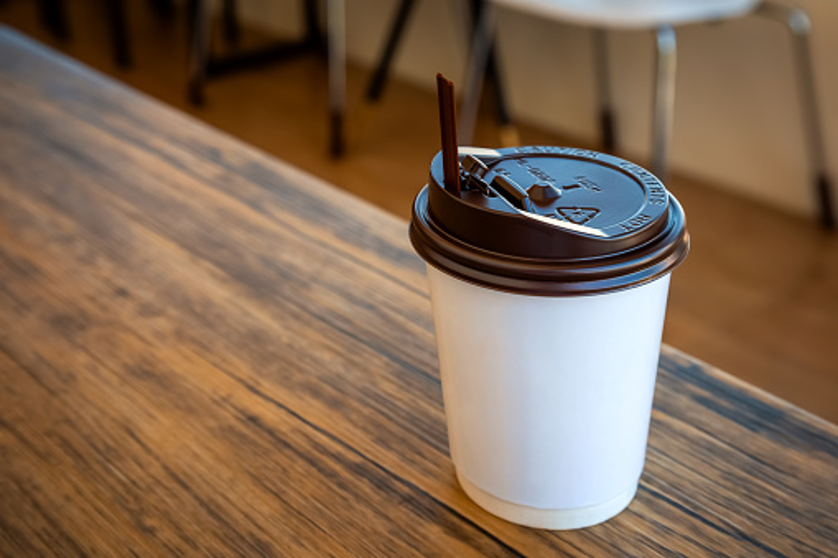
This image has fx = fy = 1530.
Please report the distance between the lens and the spot at <20, 292>. Answer in centimeters. Round it. Answer in JSON.
Answer:
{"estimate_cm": 70}
Report the depth value at the cup base @ <547, 514>. Answer in centimeters. Round it. Answer in JSON.
Answer:
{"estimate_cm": 54}
Say how far the cup base @ <547, 514> is from the coffee stirrer @ <448, 134>. Answer in centimeters. Round it. Answer in JSON.
Answer:
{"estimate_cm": 15}
How far back from the lens is the white paper cup @ <549, 325> (centimeters)? Round it. Answer in JSON.
Answer:
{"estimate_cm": 49}
Which is the closer of the two, the spot at <697, 468> or the brown plastic lid @ <549, 223>? Answer in JSON.
Answer:
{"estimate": "brown plastic lid @ <549, 223>"}
Quick one: depth of the coffee stirrer @ <448, 134> (centimeters)? Round it. Answer in JSON.
Answer:
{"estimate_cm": 48}
For this image, determine the depth of the spot at <198, 453>. Answer in centimeters. Round it. Answer in JSON.
Answer:
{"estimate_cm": 58}
